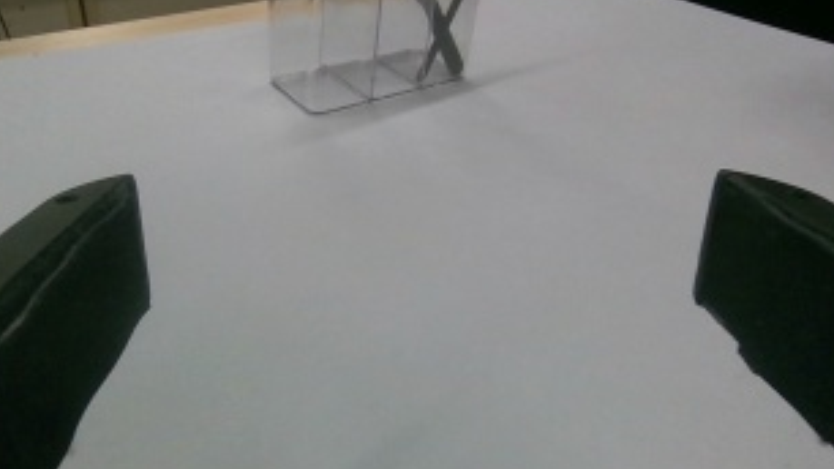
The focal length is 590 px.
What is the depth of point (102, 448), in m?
0.173
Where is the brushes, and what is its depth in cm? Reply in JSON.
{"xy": [445, 31], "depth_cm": 38.0}
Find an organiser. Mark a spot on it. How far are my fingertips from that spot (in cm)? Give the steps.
Where the fingertips would meet: pixel (413, 197), depth ~ 11.4 cm
Organiser: pixel (372, 9), depth ~ 33.8 cm
Forward = object depth - fingertip depth = 33.8 - 11.4 = 22.4 cm
Right of the fingertips ~ -0.5 cm
Down from the fingertips ~ -9.3 cm
Distance = sqrt(forward**2 + right**2 + down**2) = sqrt(22.4**2 + (-0.5)**2 + (-9.3)**2) = 24.3 cm
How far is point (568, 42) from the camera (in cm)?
49.5
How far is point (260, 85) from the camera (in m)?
0.384
